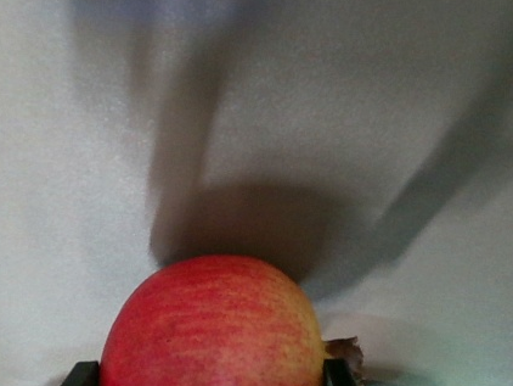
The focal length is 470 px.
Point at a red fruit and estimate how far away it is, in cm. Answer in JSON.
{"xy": [213, 354], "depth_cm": 13.0}
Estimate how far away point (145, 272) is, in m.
0.186
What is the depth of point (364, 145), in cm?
12.9
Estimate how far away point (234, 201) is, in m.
0.151
